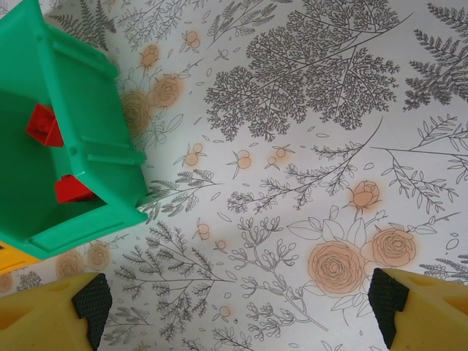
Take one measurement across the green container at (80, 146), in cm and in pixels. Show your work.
Physical size: about 17.5 cm
Edges: (73, 37), (73, 246)
Apparent size = 246 - 37 = 209 px
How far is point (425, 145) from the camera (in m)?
0.19
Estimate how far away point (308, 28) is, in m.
0.21
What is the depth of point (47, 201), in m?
0.27
